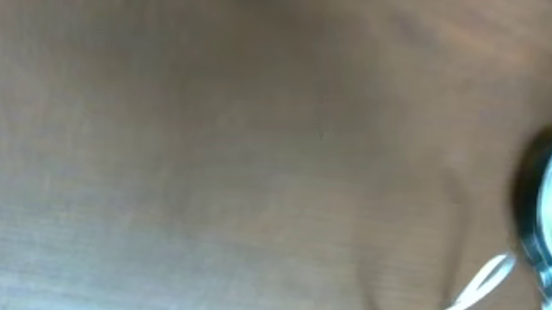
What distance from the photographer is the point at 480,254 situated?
27.3cm

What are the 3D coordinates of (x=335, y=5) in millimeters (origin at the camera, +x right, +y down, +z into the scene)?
(28, -70, 266)

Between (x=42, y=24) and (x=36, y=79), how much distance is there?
22 mm

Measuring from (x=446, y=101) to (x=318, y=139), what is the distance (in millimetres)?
71

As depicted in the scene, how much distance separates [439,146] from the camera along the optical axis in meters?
0.272

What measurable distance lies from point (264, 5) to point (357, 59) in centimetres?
5.0

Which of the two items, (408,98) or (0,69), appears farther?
(408,98)

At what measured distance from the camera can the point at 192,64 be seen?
0.248 m

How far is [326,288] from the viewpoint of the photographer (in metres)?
0.253

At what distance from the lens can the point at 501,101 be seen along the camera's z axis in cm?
28.3

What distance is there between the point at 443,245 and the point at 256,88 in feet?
0.389

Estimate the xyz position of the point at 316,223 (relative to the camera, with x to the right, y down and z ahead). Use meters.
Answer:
(0.019, 0.032, 0.254)

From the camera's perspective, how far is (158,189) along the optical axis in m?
0.240

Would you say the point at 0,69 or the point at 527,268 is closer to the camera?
the point at 0,69

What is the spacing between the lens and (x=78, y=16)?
0.783ft

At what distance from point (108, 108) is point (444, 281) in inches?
6.90

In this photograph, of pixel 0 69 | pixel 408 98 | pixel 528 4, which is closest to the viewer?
pixel 0 69

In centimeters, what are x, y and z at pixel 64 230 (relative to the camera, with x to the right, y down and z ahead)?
(-8.5, 3.1, 23.0)

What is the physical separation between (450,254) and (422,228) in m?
0.020

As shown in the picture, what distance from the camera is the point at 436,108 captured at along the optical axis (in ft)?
0.898

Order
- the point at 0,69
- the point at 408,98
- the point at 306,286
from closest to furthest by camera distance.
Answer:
1. the point at 0,69
2. the point at 306,286
3. the point at 408,98

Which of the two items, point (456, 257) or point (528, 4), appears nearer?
point (456, 257)

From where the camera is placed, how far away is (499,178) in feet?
0.915
